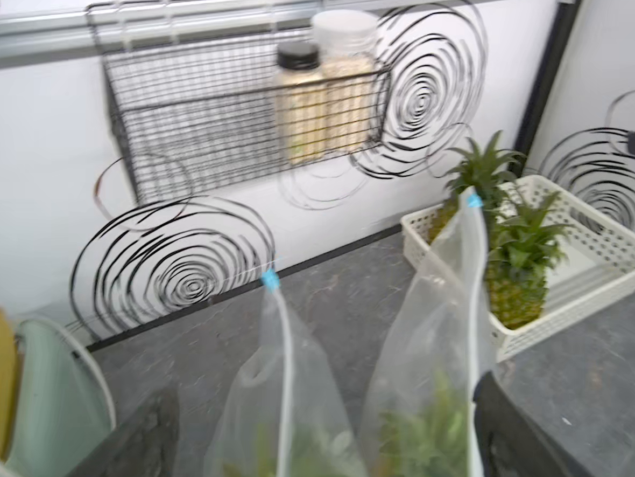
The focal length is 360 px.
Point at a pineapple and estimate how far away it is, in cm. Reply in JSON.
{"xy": [526, 251], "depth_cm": 45.2}
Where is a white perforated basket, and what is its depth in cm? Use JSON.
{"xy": [612, 258], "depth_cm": 63.6}
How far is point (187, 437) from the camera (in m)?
0.450
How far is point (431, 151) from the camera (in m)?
0.738
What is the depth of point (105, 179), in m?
0.468
